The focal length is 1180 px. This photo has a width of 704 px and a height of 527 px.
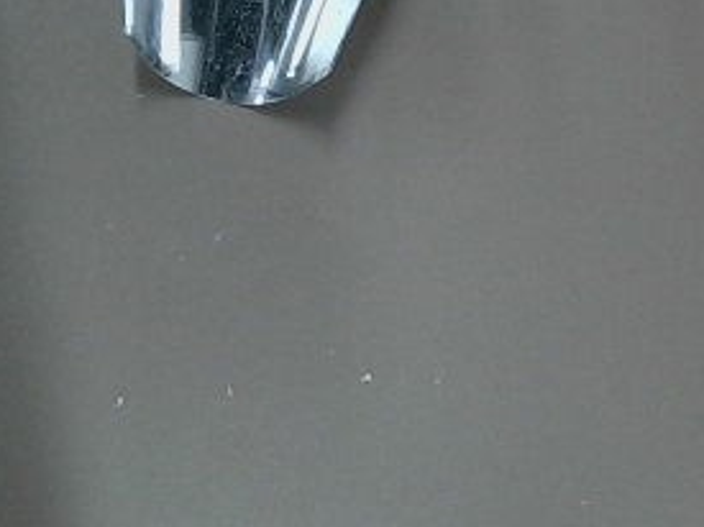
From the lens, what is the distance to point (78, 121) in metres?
0.386

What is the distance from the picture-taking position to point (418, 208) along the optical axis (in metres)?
0.400

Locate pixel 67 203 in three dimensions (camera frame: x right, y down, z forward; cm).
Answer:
(-9.4, -2.0, 38.6)

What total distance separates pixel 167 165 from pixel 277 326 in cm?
6.5

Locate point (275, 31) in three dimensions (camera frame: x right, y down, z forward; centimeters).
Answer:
(-2.5, -7.5, 37.7)

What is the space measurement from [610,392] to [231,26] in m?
0.176

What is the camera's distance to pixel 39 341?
0.386 metres

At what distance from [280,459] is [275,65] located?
130 millimetres

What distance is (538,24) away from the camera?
0.404 m

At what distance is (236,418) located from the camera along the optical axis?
393mm

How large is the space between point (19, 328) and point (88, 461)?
4.9 cm

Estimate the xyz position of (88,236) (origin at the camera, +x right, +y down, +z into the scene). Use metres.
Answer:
(-0.087, -0.009, 0.387)

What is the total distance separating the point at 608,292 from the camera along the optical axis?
40.7 cm

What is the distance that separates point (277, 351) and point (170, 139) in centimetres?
7.9

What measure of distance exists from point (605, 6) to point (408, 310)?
0.124 meters

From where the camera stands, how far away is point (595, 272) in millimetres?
407

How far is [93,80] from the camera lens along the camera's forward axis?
387mm

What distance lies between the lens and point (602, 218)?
40.7 cm
